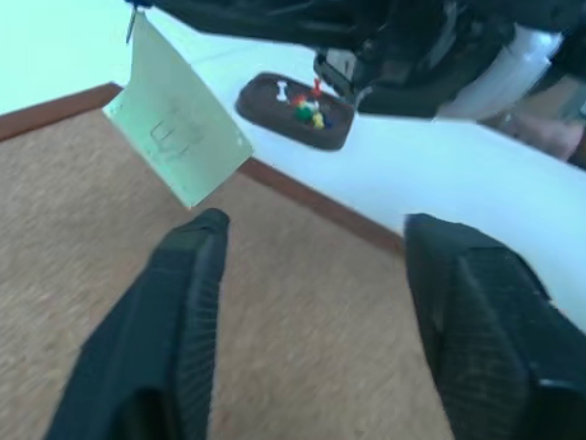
**Point <316, 102> or the green note @ <178, 123>: which one is farther away from the camera? Answer in a sentence.**
Depth comparison of point <316, 102> and the green note @ <178, 123>: the farther is point <316, 102>.

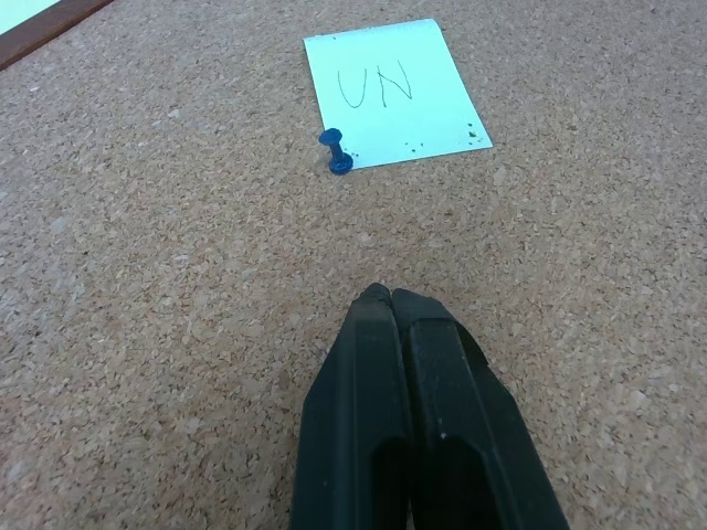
**The blue pin @ <335, 154> or the note @ <392, 93>: which one is farther away from the camera? Answer in a sentence.**
Depth comparison of the blue pin @ <335, 154> and the note @ <392, 93>: the farther is the note.

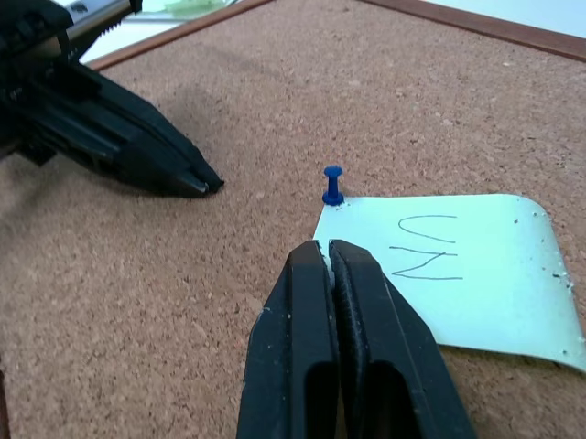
**The blue pushpin @ <331, 186> or the green note @ <458, 265>: which one is farther away from the camera? Answer in a sentence.**
Depth comparison of the blue pushpin @ <331, 186> and the green note @ <458, 265>: the farther is the blue pushpin.

